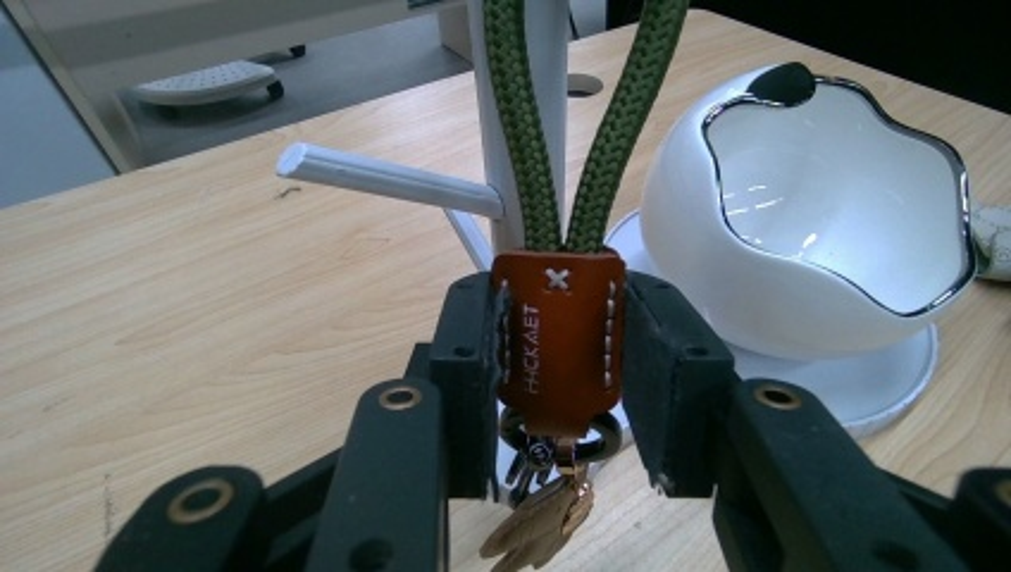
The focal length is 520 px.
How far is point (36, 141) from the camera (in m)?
1.135
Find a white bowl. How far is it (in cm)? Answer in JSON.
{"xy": [804, 199], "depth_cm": 26.7}
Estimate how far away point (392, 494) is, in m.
0.055
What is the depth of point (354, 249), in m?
0.322
